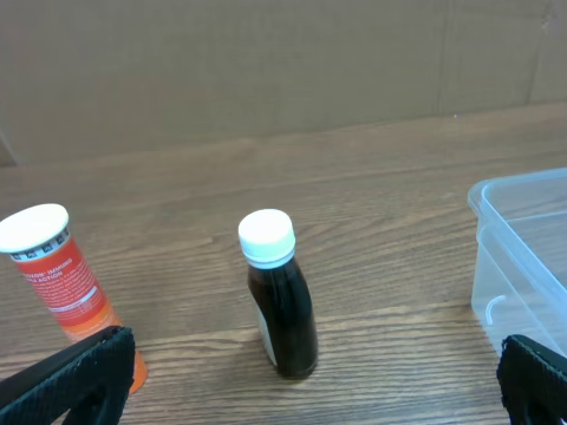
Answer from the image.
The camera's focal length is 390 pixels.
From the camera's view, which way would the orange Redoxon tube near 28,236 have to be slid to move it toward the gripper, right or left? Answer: right
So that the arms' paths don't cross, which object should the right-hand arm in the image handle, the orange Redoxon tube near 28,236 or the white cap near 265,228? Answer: the white cap
